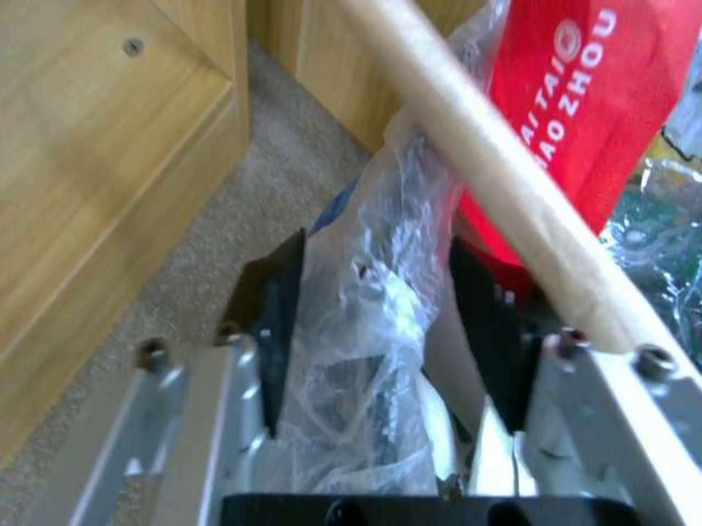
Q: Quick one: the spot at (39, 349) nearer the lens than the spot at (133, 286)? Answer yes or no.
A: Yes.
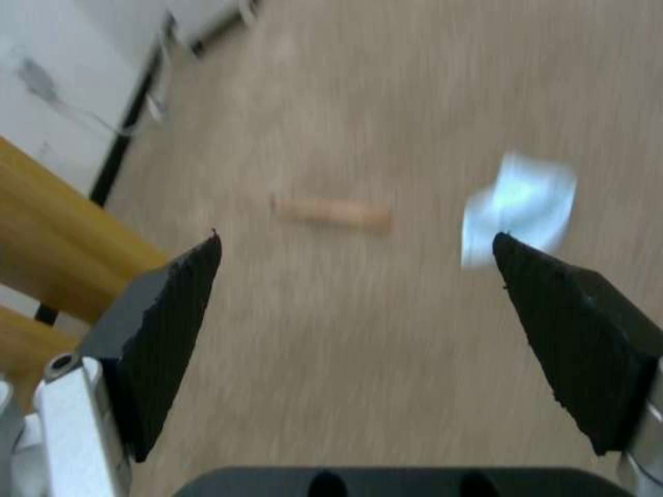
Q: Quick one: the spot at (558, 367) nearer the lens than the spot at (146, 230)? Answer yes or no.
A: Yes.
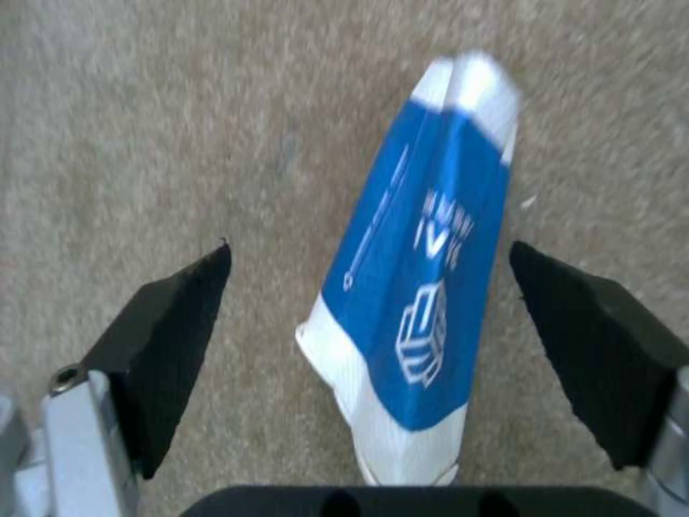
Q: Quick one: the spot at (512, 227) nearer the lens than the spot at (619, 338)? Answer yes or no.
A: No.
